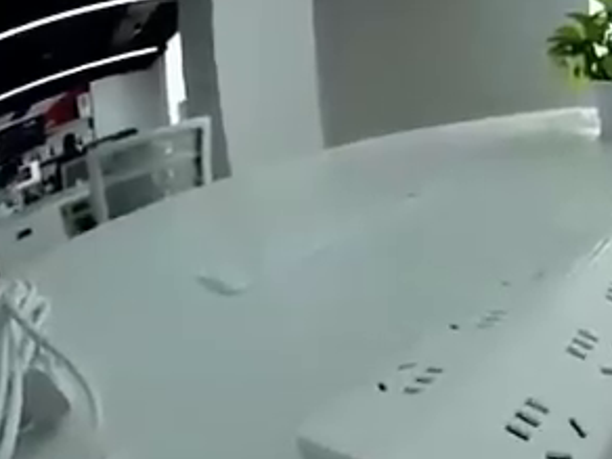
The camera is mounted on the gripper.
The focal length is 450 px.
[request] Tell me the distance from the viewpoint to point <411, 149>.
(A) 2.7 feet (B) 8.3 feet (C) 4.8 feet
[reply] A
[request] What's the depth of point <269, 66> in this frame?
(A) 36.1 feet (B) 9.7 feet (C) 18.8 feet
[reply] B
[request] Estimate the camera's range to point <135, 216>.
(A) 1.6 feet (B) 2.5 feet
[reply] B
